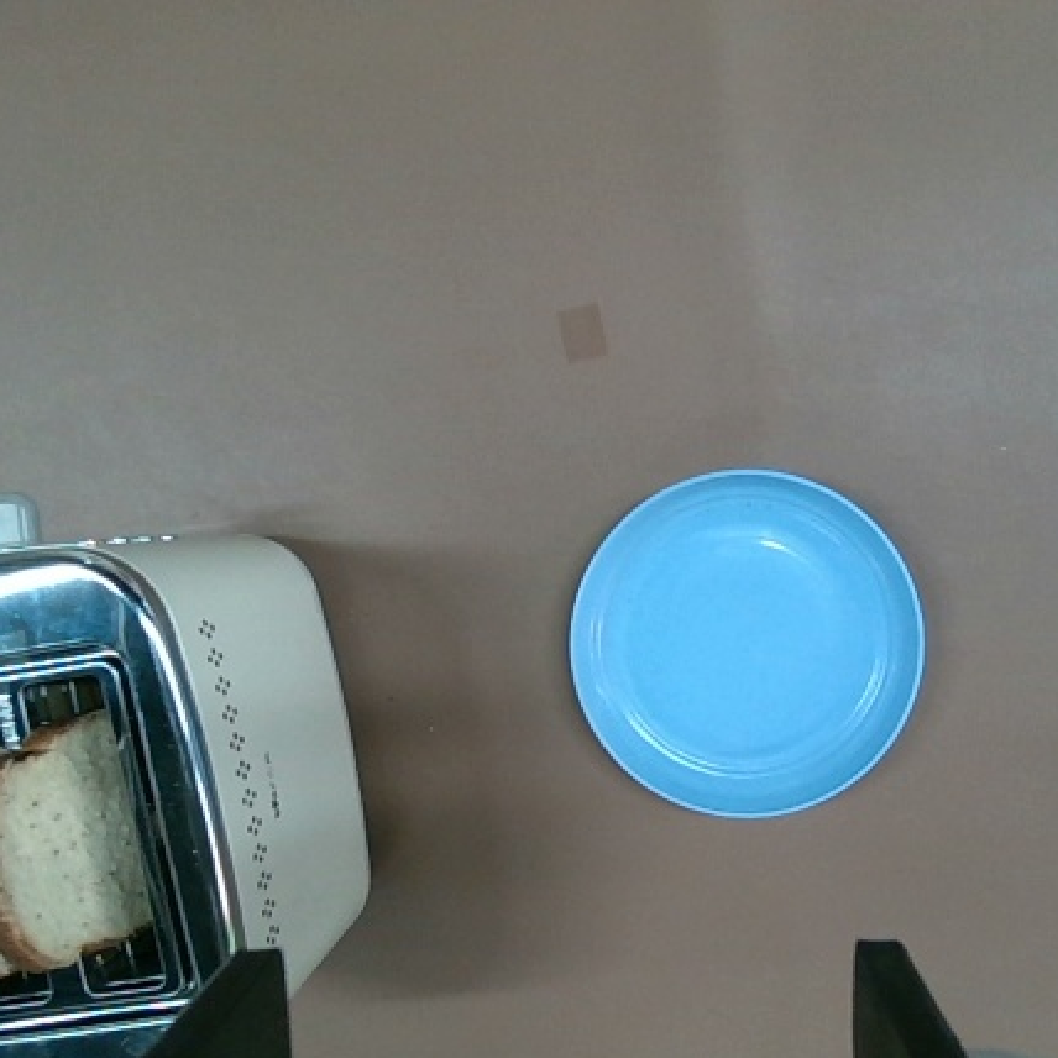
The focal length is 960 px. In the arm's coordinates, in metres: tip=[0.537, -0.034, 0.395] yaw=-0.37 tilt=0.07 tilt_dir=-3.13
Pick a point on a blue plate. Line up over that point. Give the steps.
Blue plate: at (747, 611)
Where the gripper would land: (667, 632)
Offset right in the picture ≈ 0.047 m
Offset up in the picture ≈ 0.012 m
Picture right, in the arm's axes = (cos(yaw), sin(yaw)) = (cos(-0.37), sin(-0.37)) = (0.932, -0.362)
Picture up, in the arm's axes = (-sin(yaw), cos(yaw)) = (0.362, 0.932)
Move = offset right · picture right + offset up · picture up = 0.047 · (0.932, -0.362) + 0.012 · (0.362, 0.932) = (0.048, -0.006) m
New position = tip + move = (0.537, -0.034) + (0.048, -0.006) = (0.585, -0.040) m
Distance to move = √(0.048² + (-0.006)²) = 0.048 m
Already lined up (within 0.02 m)? 0.048 ≥ 0.02, so no
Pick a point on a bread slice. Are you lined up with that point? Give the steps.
Bread slice: at (50, 846)
Where the gripper would land: (667, 632)
Offset right in the picture ≈ -0.246 m
Offset up in the picture ≈ -0.059 m
Picture right, in the arm's axes = (cos(yaw), sin(yaw)) = (cos(-0.37), sin(-0.37)) = (0.932, -0.362)
Picture up, in the arm's axes = (-sin(yaw), cos(yaw)) = (0.362, 0.932)
Move = offset right · picture right + offset up · picture up = -0.246 · (0.932, -0.362) + (-0.059) · (0.362, 0.932) = (-0.251, 0.034) m
New position = tip + move = (0.537, -0.034) + (-0.251, 0.034) = (0.286, 0.000) m
Distance to move = √((-0.251)² + 0.034²) = 0.253 m
Lined up (within 0.02 m)? 0.253 ≥ 0.02, so no
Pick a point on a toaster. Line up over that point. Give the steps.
Toaster: at (181, 636)
Where the gripper would land: (667, 632)
Offset right in the picture ≈ -0.201 m
Offset up in the picture ≈ 0.023 m
Picture right, in the arm's axes = (cos(yaw), sin(yaw)) = (cos(-0.37), sin(-0.37)) = (0.932, -0.362)
Picture up, in the arm's axes = (-sin(yaw), cos(yaw)) = (0.362, 0.932)
Move = offset right · picture right + offset up · picture up = -0.201 · (0.932, -0.362) + 0.023 · (0.362, 0.932) = (-0.179, 0.094) m
New position = tip + move = (0.537, -0.034) + (-0.179, 0.094) = (0.358, 0.060) m
Distance to move = √((-0.179)² + 0.094²) = 0.202 m
Already lined up (within 0.02 m)? 0.202 ≥ 0.02, so no
